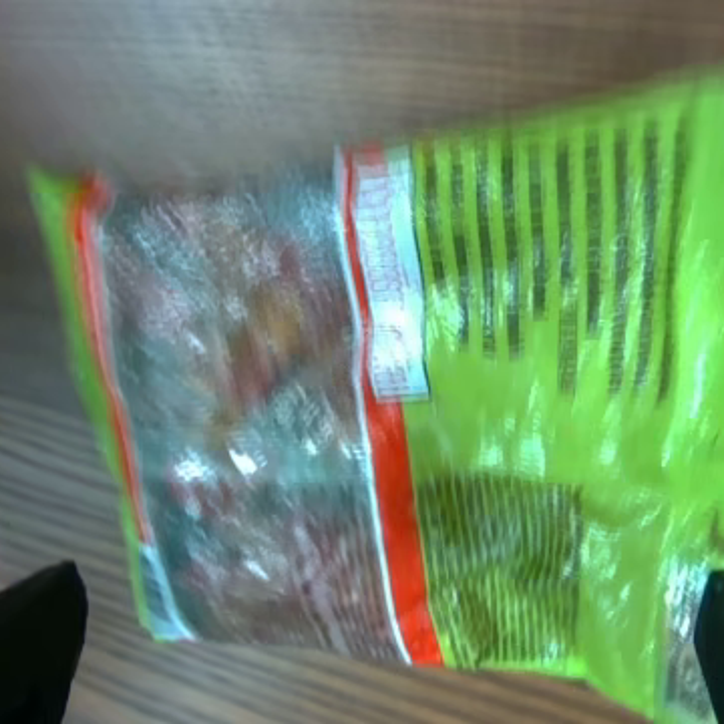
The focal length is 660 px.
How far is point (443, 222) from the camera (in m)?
0.134
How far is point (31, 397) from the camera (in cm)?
20.3
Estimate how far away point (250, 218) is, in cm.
15.6
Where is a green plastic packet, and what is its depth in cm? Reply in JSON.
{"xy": [568, 320], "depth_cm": 13.1}
